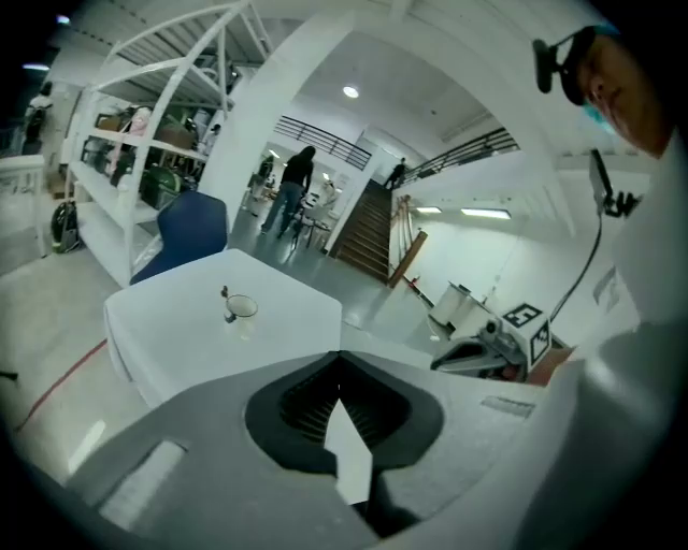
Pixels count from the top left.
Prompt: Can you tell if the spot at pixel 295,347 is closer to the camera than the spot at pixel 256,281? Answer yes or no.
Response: Yes

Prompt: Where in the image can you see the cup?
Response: 242,310

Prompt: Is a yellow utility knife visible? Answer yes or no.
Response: No

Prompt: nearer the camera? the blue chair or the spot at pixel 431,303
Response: The blue chair

